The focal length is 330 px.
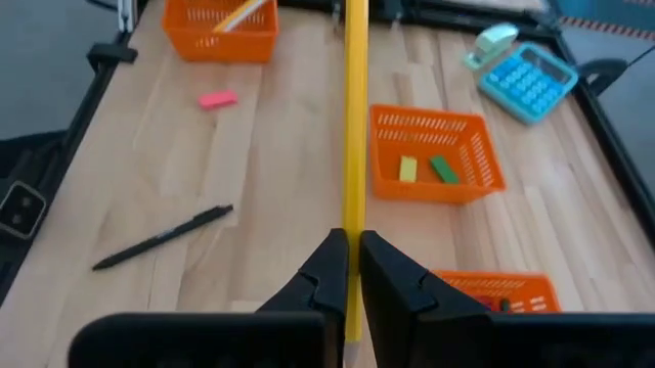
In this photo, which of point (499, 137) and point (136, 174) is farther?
point (499, 137)

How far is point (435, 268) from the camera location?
1.224ft

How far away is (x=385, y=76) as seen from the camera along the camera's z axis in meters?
0.524

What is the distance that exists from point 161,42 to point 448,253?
49.5 centimetres

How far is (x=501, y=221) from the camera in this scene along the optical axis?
419 millimetres

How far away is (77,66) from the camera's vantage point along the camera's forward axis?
1.404 meters

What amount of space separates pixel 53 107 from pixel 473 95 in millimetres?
1508

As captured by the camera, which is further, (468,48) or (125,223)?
(468,48)

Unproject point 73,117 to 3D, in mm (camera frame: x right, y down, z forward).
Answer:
(-314, -88, 412)

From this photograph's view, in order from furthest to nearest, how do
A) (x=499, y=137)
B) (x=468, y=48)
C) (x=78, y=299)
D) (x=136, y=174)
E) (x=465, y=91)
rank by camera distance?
1. (x=468, y=48)
2. (x=465, y=91)
3. (x=499, y=137)
4. (x=136, y=174)
5. (x=78, y=299)

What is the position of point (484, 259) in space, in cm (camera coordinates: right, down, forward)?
(18.6, 8.4, 38.8)

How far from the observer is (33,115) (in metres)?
1.260

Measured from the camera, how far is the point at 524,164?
473 mm

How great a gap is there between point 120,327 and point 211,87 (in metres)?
0.473

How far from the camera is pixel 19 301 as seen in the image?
0.977 feet

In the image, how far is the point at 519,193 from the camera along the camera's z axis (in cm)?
44.5

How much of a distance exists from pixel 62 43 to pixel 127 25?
4.422 feet

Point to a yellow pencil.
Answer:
[356, 122]
